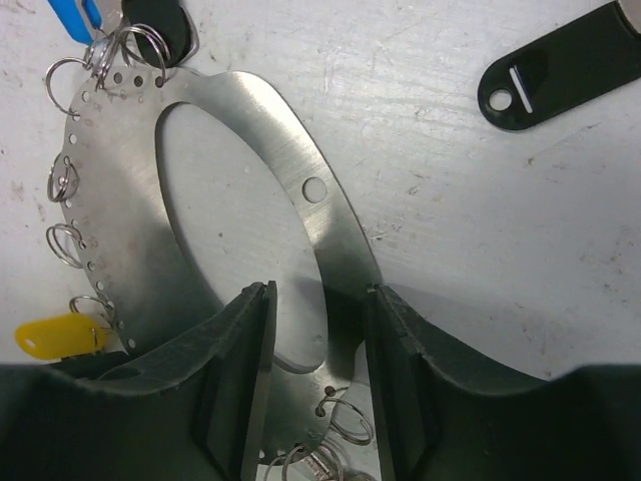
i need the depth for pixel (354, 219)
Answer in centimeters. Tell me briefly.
Around 15.2 cm.
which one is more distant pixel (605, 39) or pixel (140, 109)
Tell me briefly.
I'd go with pixel (140, 109).
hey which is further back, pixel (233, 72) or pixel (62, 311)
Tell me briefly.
I think pixel (62, 311).
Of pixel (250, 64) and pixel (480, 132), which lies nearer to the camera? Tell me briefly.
Pixel (480, 132) is closer to the camera.
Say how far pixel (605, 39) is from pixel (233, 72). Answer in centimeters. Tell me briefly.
About 11.7 cm apart.
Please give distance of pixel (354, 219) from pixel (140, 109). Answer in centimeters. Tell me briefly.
Somewhere around 9.9 cm.
